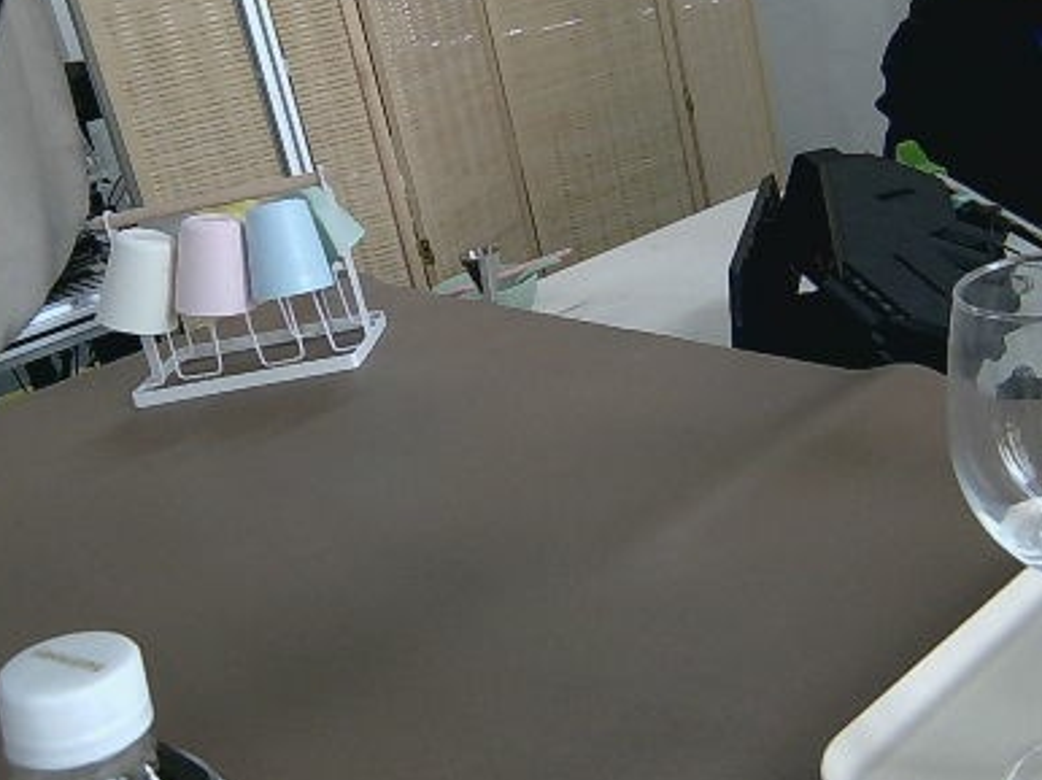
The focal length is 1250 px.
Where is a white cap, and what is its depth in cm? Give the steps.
Position in the image: (71, 697)
Opposite edges: (60, 639), (85, 766)
Size in pixels = sqrt((85 - 60)**2 + (766 - 639)**2) = 129 px
True size ~ 2.8 cm
Distance = focal length * true size / size in pixels = 1250 * 2.8 / 129 = 27.1 cm
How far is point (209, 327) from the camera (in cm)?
131.5
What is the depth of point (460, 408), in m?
0.981
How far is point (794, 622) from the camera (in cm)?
59.5
